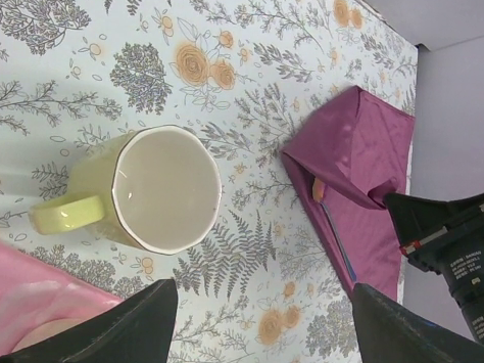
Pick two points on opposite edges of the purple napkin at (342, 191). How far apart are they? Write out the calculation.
Physical span ≈ 27.1 cm
Endpoints: (335, 269), (352, 87)
Apparent span = √((352 - 335)² + (269 - 87)²) = 183 px
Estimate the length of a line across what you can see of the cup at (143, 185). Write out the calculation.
Physical span ≈ 11.3 cm
Endpoints: (71, 173), (220, 198)
Apparent span = √((220 - 71)² + (198 - 173)²) = 151 px
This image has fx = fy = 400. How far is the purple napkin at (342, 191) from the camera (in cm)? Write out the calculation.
Distance = focal length · physical span / apparent span = 400 · 27.1 / 183 = 59.2 cm
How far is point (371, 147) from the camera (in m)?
0.647
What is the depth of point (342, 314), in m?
0.623
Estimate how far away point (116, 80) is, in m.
0.344
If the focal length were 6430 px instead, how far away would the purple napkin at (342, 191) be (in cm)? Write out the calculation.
Distance = focal length · physical span / apparent span = 6430 · 27.1 / 183 = 952.2 cm
